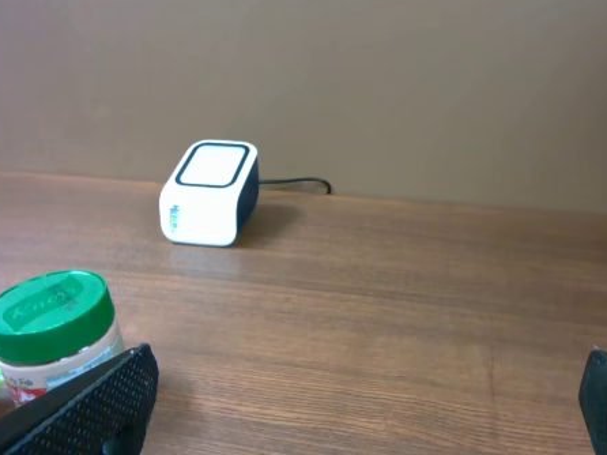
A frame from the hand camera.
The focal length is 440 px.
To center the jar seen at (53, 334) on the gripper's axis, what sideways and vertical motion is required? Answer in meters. It's 0.181 m left and 0.099 m down in the gripper's frame.
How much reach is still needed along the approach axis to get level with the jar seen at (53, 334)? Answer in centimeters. About 12.5 cm.
